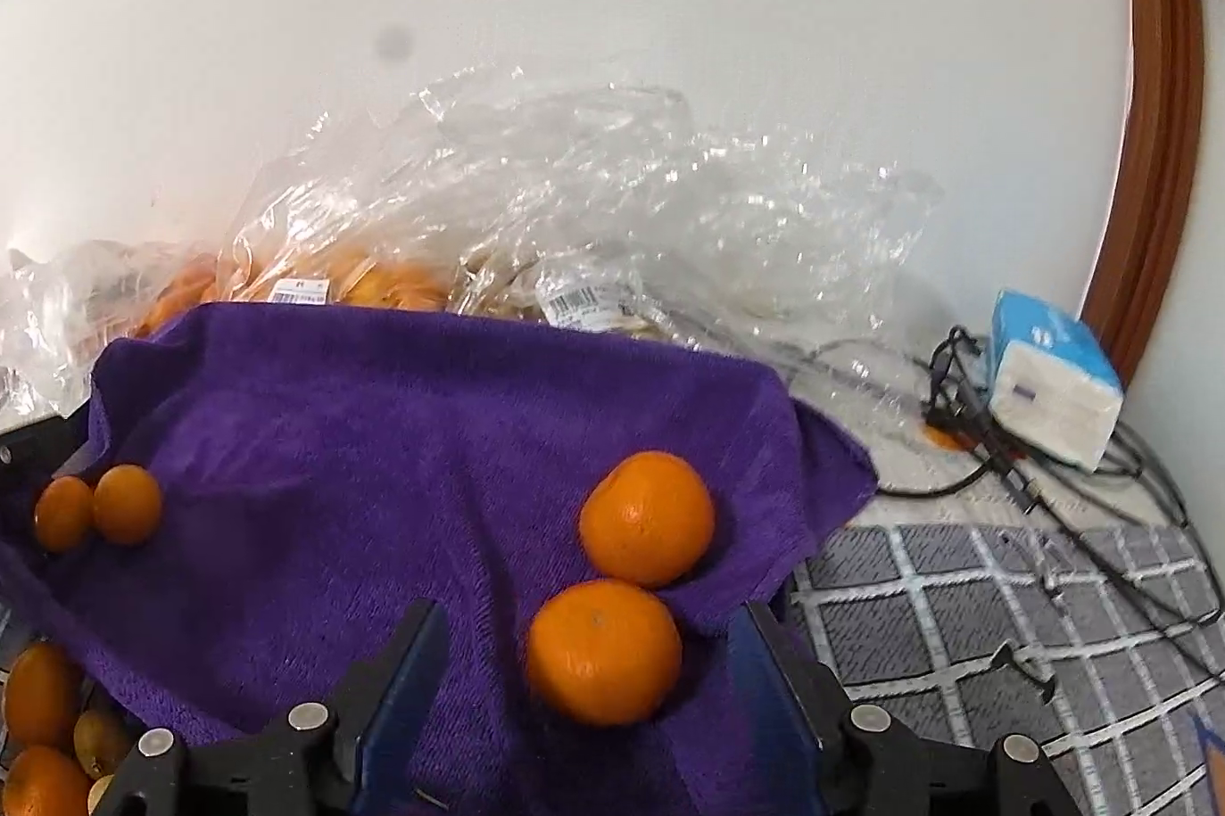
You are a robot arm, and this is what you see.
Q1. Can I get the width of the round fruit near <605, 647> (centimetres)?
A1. about 4 centimeters

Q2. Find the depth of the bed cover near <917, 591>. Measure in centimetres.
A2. about 17 centimeters

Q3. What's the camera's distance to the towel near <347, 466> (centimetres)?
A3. about 21 centimeters

